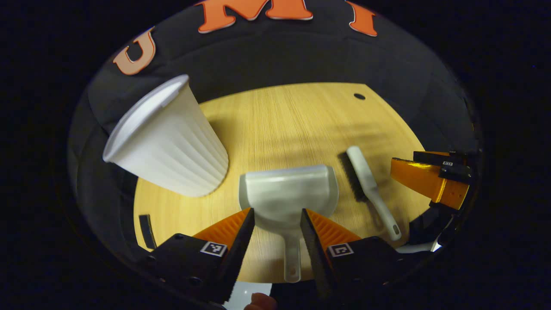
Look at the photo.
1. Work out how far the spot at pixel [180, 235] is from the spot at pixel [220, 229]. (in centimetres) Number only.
3.6
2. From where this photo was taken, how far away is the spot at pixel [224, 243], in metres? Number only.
0.075
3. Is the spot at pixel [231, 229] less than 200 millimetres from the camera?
yes
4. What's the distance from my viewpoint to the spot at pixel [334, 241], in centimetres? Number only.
7.6
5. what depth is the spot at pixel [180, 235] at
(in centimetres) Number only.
6.6
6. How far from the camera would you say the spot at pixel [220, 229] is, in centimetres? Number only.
9.4
